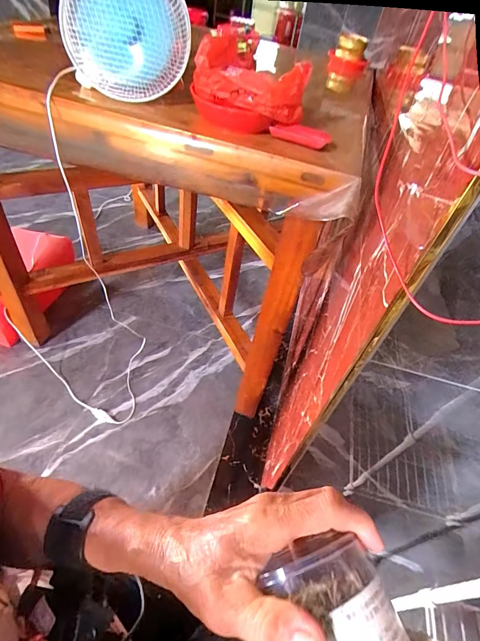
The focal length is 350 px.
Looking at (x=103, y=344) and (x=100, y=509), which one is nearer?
(x=100, y=509)

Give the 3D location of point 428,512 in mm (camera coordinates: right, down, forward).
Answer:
(366, 371, 676)

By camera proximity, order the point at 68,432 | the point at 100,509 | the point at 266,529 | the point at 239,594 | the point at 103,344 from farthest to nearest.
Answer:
1. the point at 103,344
2. the point at 68,432
3. the point at 100,509
4. the point at 266,529
5. the point at 239,594

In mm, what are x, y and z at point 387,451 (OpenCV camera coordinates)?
(237, 210, 559)

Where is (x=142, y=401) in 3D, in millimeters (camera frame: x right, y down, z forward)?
(-346, 289, 1239)

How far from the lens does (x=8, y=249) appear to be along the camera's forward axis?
3.891ft

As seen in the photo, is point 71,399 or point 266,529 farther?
point 71,399

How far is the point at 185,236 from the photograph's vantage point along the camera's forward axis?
1355 mm

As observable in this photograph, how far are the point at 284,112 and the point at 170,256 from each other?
2.731 ft

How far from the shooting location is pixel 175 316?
1.59m

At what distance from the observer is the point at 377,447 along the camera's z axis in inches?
22.22

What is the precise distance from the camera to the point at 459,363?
1.325 feet

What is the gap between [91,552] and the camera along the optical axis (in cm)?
25.1

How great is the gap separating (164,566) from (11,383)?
1.32m

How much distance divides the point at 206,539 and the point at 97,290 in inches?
53.50

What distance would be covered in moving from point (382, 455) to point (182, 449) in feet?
2.47

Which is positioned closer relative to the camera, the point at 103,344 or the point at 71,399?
the point at 71,399

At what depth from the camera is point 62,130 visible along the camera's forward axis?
77.7 centimetres

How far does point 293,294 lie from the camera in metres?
0.80

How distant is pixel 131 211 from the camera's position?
196.9 cm

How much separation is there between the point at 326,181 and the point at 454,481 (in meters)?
0.54

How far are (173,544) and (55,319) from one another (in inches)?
57.95

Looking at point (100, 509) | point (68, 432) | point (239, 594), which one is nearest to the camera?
point (239, 594)
